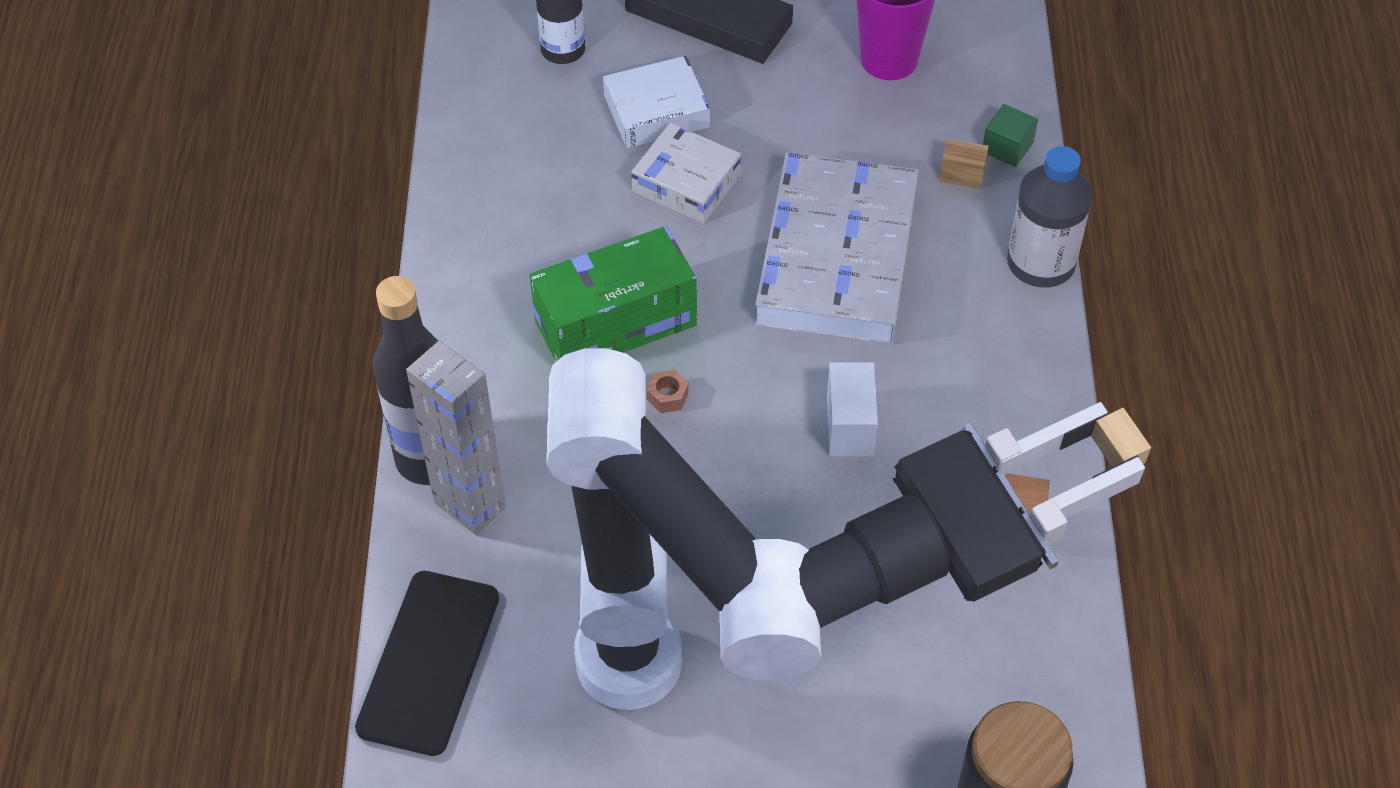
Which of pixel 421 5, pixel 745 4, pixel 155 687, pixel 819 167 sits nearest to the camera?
pixel 819 167

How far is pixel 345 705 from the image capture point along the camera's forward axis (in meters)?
2.484

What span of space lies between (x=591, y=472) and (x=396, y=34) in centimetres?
190.8

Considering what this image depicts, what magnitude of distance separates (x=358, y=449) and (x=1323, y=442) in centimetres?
126.4

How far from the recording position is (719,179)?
1.907 meters

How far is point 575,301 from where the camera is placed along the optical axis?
1776 millimetres

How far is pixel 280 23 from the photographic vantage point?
3.139m

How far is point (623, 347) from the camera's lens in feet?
5.990

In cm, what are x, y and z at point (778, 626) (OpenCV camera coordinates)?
(5.0, 14.7, 130.3)

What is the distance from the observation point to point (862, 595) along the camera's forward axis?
1.339m

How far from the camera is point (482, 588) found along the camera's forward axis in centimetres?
168.7

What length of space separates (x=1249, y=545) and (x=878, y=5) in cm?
102.5

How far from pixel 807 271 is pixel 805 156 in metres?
0.137

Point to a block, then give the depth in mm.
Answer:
(963, 163), 1917 mm

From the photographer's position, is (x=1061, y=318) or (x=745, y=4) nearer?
(x=1061, y=318)

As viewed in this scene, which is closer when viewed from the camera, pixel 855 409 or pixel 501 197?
pixel 855 409

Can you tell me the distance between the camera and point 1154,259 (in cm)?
287.1

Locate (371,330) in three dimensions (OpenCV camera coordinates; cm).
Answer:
(-44.8, -8.7, 280.6)
